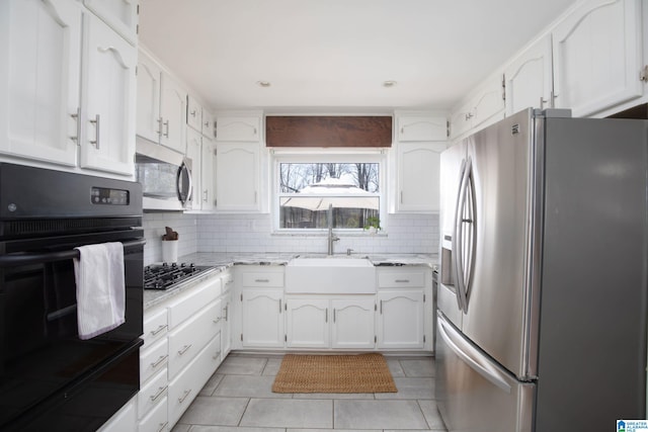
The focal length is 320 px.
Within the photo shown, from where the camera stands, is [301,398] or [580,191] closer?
[580,191]

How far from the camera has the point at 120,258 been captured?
113 centimetres

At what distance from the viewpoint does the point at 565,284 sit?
119cm

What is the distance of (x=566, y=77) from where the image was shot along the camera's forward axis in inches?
62.3

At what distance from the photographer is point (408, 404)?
2150 millimetres

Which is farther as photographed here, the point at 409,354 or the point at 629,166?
the point at 409,354

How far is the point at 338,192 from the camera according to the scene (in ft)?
11.6

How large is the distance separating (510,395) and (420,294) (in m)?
1.55

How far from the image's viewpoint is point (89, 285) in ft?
3.28

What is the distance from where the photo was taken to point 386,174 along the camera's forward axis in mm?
3502

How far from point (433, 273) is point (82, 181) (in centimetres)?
250

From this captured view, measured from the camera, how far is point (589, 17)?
1.45 meters

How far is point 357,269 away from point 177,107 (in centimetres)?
191

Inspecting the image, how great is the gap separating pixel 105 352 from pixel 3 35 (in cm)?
102

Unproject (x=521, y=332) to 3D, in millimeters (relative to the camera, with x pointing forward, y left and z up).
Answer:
(1197, -746, -439)

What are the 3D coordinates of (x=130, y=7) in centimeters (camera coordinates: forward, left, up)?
(134, 82, 88)

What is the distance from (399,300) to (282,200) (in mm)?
1656

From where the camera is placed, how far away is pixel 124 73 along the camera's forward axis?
1.30m

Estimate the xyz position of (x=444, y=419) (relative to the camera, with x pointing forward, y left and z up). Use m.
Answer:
(1.87, -0.71, -1.19)

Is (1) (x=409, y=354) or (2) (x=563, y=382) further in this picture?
(1) (x=409, y=354)

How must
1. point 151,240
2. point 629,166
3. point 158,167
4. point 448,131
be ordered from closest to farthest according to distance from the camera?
point 629,166 → point 158,167 → point 151,240 → point 448,131

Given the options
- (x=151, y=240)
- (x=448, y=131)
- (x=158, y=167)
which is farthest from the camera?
(x=448, y=131)

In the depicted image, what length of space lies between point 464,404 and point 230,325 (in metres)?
1.93
